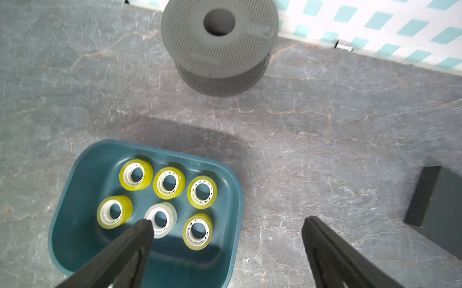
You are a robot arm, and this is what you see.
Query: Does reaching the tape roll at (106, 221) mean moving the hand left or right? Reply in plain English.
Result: With the gripper as reference, the tape roll at (106, 221) sits to the left.
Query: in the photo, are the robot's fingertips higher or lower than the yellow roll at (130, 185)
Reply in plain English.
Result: In the photo, the robot's fingertips appear lower than the yellow roll at (130, 185).
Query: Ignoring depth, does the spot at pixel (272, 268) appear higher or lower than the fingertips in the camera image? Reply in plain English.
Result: The spot at pixel (272, 268) is lower in the camera image.
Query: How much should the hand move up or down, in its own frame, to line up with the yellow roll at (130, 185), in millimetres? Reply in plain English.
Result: For the arm to point straight at the yellow roll at (130, 185), its up/down shift in the gripper's frame is 96 mm down.
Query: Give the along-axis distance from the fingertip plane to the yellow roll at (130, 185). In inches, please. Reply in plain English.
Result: Depth-wise, along the approach, the yellow roll at (130, 185) lies in front of the fingers by 5.7 in.
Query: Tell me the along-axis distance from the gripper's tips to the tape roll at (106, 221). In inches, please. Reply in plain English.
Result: The fingertips would draw level with the tape roll at (106, 221) after a forward move of 4.4 in.
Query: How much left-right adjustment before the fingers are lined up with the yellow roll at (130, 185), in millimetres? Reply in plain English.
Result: The side-to-side move that centers the gripper on the yellow roll at (130, 185) is 163 mm to the left.
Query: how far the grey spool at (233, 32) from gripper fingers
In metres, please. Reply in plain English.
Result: The grey spool at (233, 32) sits 0.277 m from the gripper's fingertips.
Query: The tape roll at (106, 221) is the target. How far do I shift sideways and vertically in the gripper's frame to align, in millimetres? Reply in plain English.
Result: To line the gripper up with the tape roll at (106, 221) in its own frame, it should move 196 mm to the left and 138 mm down.
